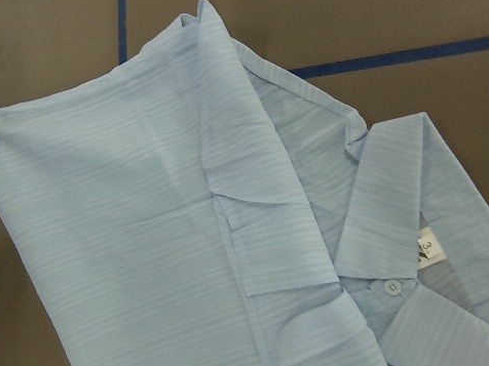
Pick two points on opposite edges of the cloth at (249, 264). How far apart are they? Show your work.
Actual size ≈ 35.0 cm
Edges: (66, 350), (459, 167)
Apparent size = √((459 − 66)² + (350 − 167)²) = 434 px
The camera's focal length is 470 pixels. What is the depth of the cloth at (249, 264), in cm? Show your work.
Depth = focal length × actual size ÷ apparent size = 470 × 35.0 ÷ 434 = 37.9 cm
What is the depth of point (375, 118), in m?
0.37
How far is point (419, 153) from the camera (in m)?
0.35
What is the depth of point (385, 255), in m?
0.35
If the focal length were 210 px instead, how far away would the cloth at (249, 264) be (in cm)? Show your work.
Depth = focal length × actual size ÷ apparent size = 210 × 35.0 ÷ 434 = 16.9 cm
